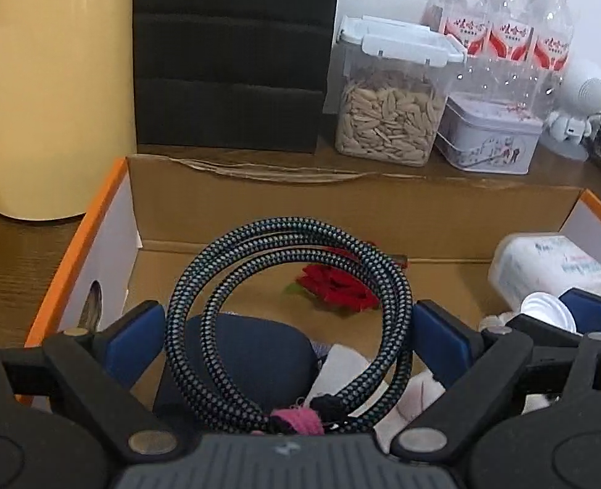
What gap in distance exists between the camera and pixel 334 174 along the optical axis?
0.275m

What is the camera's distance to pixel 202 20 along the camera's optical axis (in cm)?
36.6

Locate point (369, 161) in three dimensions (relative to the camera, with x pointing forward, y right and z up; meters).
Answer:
(0.442, 0.068, 0.080)

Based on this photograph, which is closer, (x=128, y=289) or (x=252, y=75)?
(x=128, y=289)

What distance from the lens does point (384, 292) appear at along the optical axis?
0.154 m

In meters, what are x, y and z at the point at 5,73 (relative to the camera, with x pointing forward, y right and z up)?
(0.236, -0.189, 0.105)

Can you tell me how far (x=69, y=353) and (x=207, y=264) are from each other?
0.081m

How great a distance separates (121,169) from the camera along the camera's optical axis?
0.805ft

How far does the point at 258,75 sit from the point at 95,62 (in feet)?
0.547

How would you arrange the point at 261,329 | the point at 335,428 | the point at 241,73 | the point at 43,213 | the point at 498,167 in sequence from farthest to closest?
the point at 498,167 > the point at 241,73 > the point at 43,213 > the point at 261,329 > the point at 335,428

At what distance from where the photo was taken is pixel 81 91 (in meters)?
0.272

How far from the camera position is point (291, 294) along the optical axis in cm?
28.3

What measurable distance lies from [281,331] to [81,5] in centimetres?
23.2

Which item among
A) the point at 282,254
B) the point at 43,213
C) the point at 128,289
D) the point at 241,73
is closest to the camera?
the point at 282,254

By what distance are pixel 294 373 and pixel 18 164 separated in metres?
0.234

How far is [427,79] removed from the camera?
0.391 meters

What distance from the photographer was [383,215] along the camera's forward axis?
295 millimetres

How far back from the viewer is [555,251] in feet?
0.850

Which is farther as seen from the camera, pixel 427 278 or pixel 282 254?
pixel 427 278

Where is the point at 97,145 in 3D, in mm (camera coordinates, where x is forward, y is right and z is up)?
(302, -145, 68)

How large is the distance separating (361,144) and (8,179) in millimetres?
315

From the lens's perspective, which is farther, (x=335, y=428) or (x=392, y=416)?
(x=392, y=416)

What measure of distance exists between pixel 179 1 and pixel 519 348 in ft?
1.266
